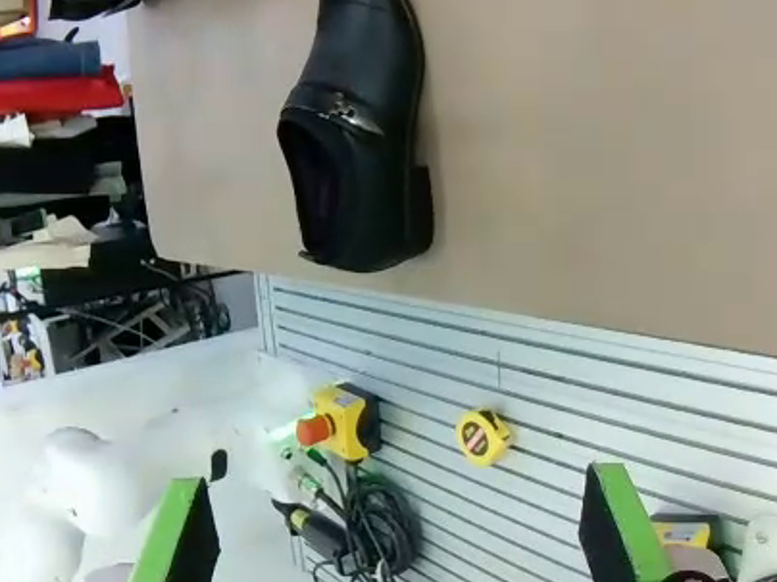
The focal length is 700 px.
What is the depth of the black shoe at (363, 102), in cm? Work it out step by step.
Actual size ~ 10.1 cm
Opposite edges: (286, 107), (418, 100)
Size in the image = sqrt((418 - 286)**2 + (107 - 100)**2) = 132 px
Distance = focal length * actual size / size in the image = 700 * 10.1 / 132 = 53.6 cm
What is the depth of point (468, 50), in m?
0.485
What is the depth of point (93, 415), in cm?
173.4
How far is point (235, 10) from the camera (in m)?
0.728
